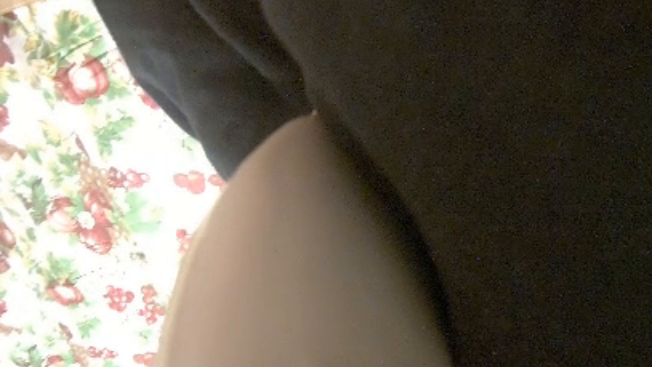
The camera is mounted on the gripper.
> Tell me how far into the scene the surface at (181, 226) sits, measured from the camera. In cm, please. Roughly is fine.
63
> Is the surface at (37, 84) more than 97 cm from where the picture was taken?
no
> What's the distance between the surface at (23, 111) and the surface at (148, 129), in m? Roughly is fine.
0.18
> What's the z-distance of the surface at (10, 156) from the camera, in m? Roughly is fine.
0.60
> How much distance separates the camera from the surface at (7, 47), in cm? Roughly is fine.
55
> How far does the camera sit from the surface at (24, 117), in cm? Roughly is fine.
58
